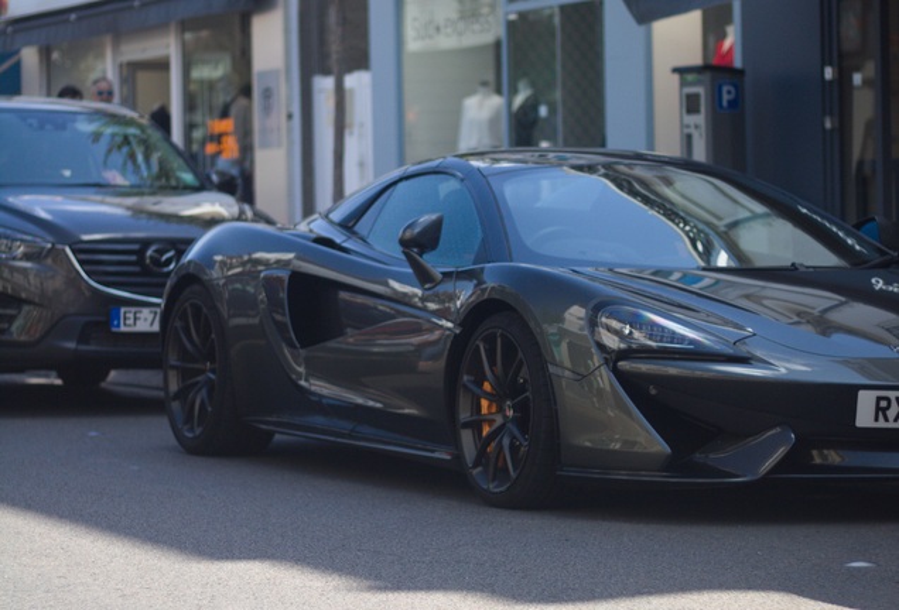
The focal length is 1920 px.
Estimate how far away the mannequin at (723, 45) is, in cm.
1536.7
